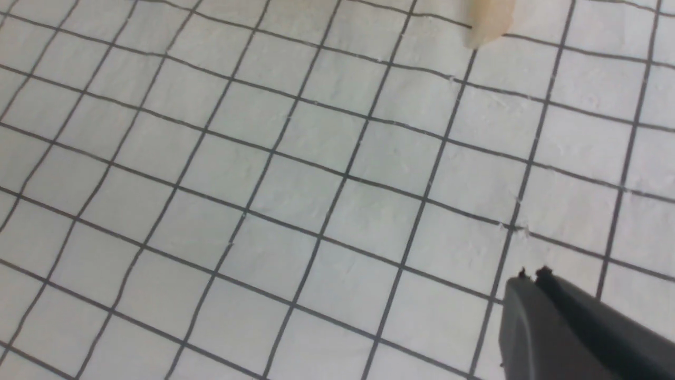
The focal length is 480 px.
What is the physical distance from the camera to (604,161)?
270 mm

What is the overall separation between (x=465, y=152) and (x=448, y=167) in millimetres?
14

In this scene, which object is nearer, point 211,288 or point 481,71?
point 211,288

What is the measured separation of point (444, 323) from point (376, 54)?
0.580ft

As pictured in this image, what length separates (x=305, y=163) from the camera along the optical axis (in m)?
0.295

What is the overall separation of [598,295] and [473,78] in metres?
0.144

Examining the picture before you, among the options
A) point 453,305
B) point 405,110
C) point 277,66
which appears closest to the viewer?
point 453,305

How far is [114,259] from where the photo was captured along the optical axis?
289 mm

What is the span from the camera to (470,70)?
30.2cm

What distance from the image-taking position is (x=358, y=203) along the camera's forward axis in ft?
0.920

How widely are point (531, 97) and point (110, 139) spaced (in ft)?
0.892

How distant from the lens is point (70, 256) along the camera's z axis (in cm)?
29.4

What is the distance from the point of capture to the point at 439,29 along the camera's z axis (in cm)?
31.7

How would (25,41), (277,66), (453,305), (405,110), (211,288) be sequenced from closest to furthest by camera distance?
(453,305)
(211,288)
(405,110)
(277,66)
(25,41)

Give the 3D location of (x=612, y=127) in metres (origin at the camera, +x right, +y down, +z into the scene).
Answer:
(0.152, -0.041, 0.276)

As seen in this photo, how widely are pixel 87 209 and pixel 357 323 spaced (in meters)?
0.186

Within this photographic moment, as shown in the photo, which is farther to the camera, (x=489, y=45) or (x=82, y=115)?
(x=82, y=115)

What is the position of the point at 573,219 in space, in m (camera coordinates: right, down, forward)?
(0.122, 0.011, 0.260)

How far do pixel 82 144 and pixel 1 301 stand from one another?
0.108 metres

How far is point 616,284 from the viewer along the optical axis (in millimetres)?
245

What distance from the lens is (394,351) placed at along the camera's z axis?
24.9 centimetres

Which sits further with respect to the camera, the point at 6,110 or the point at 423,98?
the point at 6,110

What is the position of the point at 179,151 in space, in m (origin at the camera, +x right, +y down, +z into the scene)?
(-0.109, -0.030, 0.310)
